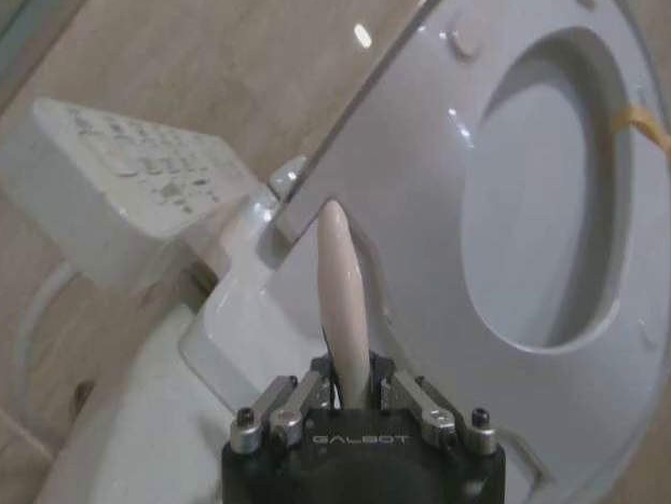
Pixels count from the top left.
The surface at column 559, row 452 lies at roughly 325mm from the camera.
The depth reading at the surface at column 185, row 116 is 549mm.
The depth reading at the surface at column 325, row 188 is 308mm.
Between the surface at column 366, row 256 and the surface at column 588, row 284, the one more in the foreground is the surface at column 366, row 256.
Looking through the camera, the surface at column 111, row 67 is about 513mm away.
